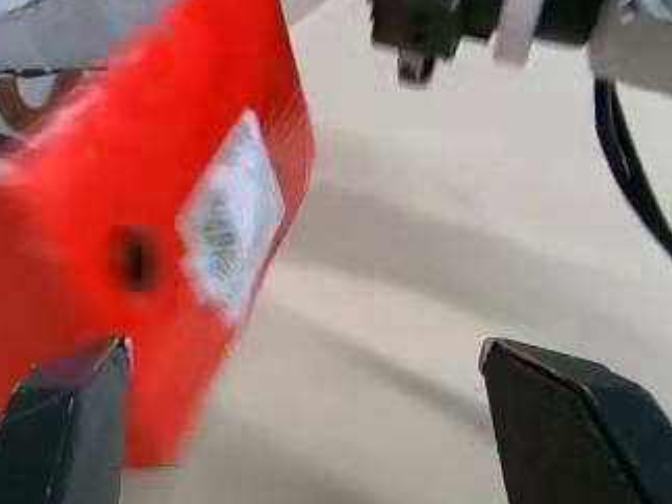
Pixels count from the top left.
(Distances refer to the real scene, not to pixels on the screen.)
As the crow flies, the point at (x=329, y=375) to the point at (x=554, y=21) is fifteen centimetres.
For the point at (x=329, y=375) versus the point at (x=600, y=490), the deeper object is the point at (x=329, y=375).
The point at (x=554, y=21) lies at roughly twenty-five centimetres from the camera.
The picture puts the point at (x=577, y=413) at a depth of eight centimetres.
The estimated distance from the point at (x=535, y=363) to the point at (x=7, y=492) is six centimetres.
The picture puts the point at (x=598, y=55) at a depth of twenty-five centimetres.
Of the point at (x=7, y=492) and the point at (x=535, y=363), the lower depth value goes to the point at (x=7, y=492).
